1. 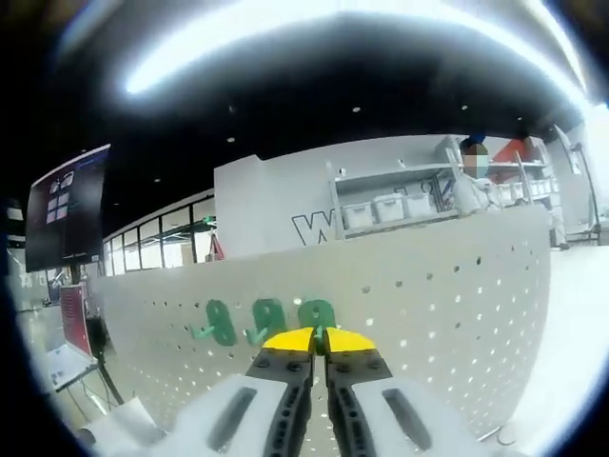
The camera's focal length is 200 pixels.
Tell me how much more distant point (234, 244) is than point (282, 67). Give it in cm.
124.7cm

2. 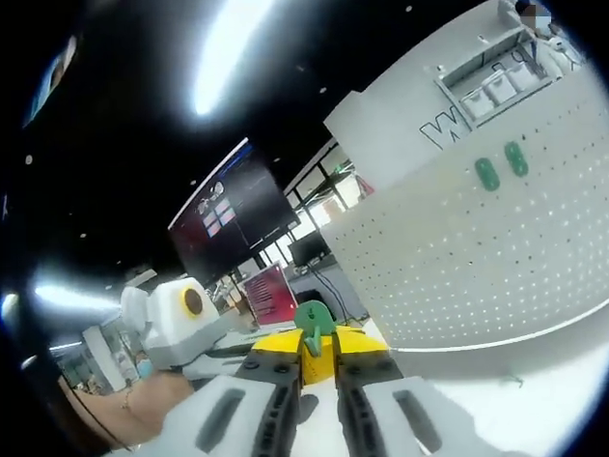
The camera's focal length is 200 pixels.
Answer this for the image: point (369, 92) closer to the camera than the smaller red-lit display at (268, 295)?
No

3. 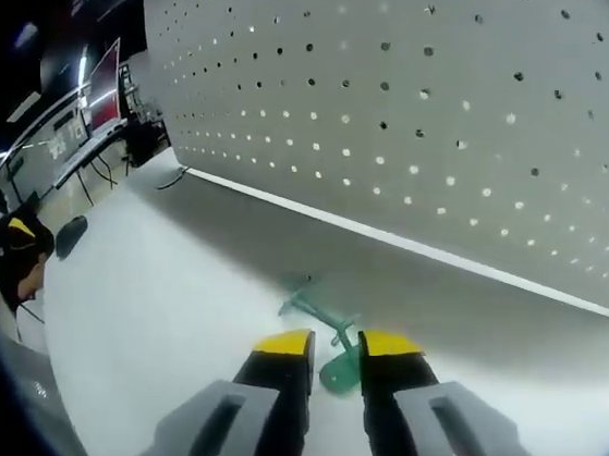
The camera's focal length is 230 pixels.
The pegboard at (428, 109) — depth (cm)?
10.4cm

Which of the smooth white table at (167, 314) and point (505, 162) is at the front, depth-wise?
Point (505, 162)

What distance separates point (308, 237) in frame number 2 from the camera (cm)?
311.2cm

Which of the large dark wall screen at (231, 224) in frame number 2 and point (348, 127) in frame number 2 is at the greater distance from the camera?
Point (348, 127) in frame number 2

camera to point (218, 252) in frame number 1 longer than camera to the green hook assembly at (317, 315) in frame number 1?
Yes

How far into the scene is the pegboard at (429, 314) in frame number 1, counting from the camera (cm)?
13.3cm

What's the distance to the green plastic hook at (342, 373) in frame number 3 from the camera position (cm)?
11.9cm

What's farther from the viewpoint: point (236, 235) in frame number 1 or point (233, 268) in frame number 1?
Point (236, 235) in frame number 1

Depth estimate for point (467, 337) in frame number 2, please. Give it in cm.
26.1cm

